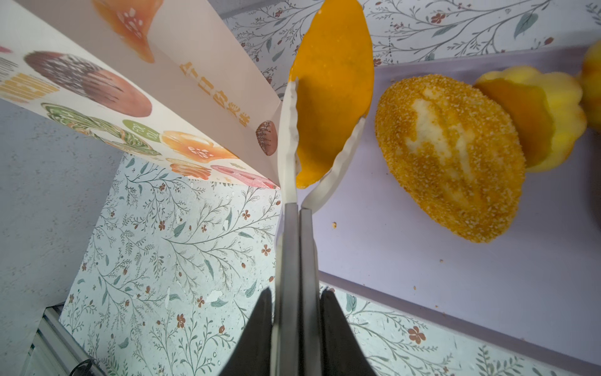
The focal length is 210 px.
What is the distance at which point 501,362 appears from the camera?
0.180m

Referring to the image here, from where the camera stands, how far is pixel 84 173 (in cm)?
52.0

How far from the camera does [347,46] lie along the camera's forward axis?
0.475 ft

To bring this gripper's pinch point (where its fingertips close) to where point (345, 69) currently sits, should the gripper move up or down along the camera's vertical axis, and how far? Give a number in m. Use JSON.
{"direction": "up", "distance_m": 0.125}

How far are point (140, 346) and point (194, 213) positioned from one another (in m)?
0.217

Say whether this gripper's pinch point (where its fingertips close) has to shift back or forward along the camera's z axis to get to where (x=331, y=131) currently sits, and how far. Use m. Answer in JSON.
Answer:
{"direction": "forward", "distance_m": 0.059}

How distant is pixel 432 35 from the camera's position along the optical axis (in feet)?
0.916

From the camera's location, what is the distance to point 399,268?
0.737 ft

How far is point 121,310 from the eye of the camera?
387mm

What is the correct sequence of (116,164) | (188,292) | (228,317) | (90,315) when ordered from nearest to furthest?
(228,317) < (188,292) < (90,315) < (116,164)

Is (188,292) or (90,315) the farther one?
(90,315)

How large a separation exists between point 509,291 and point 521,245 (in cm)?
4.0

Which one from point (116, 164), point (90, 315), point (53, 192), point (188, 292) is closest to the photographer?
point (188, 292)

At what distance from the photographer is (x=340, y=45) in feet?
0.475

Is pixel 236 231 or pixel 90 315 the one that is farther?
pixel 90 315

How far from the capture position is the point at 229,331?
0.289 metres

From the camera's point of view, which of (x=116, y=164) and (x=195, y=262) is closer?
(x=195, y=262)

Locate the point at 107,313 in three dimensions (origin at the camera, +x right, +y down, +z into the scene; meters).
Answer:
(-0.363, 0.232, 0.399)

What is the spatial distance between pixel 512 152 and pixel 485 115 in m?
0.033

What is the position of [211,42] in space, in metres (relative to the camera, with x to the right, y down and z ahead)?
(-0.078, -0.117, 0.188)

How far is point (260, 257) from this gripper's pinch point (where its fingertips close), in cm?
21.6

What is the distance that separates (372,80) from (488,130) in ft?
0.333

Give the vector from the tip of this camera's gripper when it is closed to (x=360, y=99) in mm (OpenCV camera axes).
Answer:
(45, -105, 54)

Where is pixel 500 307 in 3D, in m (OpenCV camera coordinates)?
(0.179, 0.103, 0.187)

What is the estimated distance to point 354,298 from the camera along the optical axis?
238 mm

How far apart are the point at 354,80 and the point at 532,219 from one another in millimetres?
206

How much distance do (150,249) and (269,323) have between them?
426 millimetres
